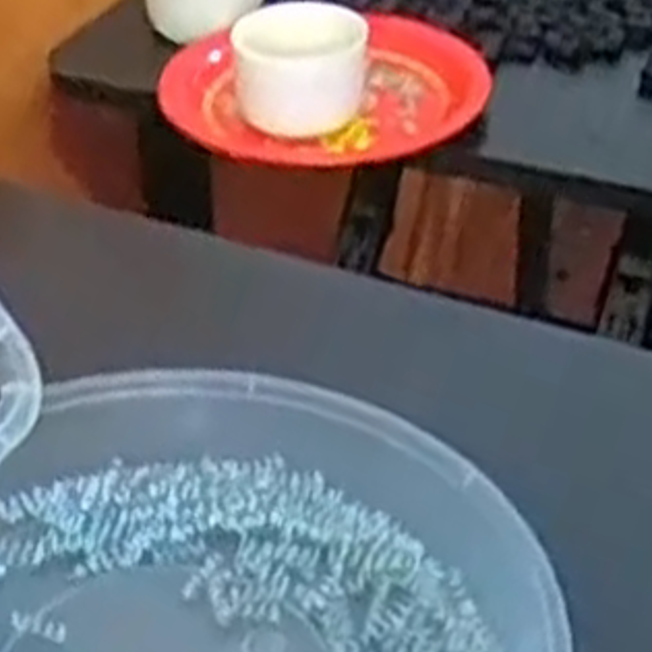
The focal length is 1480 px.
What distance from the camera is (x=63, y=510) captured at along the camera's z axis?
51.4 centimetres

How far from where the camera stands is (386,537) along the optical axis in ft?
1.65

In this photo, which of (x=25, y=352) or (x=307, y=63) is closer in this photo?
(x=25, y=352)

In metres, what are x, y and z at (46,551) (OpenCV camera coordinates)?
(-0.095, 0.077, 0.498)

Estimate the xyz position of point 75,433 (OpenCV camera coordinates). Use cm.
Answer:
(-9.1, 3.9, 53.1)

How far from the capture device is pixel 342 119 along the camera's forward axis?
0.75 m

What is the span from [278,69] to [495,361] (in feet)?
0.66

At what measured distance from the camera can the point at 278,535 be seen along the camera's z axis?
1.663 feet

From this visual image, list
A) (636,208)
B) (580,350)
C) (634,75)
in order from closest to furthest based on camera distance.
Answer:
1. (580,350)
2. (636,208)
3. (634,75)

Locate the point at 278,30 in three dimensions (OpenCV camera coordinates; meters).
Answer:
(-0.024, -0.147, 0.735)

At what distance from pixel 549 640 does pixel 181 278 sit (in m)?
0.29

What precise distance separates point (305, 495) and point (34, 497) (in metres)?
0.10

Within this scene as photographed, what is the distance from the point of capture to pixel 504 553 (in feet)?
1.55

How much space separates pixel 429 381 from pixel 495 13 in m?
0.28

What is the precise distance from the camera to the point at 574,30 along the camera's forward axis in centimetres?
84.0

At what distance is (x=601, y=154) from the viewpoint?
741mm

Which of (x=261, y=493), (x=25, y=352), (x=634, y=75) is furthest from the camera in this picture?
(x=634, y=75)

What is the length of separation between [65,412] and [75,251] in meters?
0.15

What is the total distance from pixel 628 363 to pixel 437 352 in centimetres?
8.1

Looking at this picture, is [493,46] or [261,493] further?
[493,46]

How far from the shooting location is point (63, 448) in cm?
52.9

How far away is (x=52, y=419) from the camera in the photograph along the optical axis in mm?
530
